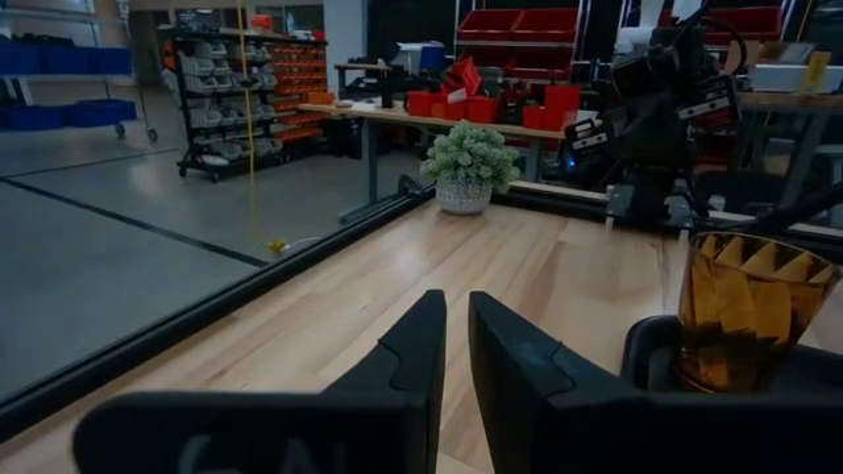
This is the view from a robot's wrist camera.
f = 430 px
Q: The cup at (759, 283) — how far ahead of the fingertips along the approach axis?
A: 17.3 cm.
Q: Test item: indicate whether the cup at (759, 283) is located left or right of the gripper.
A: Right.
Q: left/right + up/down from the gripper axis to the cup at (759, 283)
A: Right by 22.5 cm / down by 7.4 cm.
